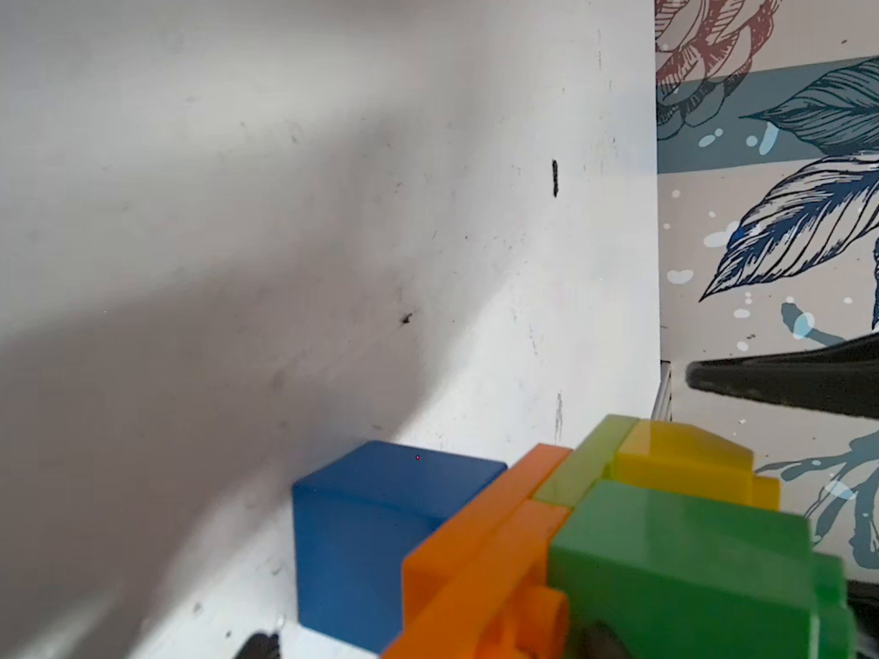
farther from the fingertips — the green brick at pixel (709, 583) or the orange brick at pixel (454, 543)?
The green brick.

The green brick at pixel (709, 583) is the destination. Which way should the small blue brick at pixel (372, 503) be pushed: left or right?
Right.

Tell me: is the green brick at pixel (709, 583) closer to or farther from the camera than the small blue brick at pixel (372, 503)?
Closer.

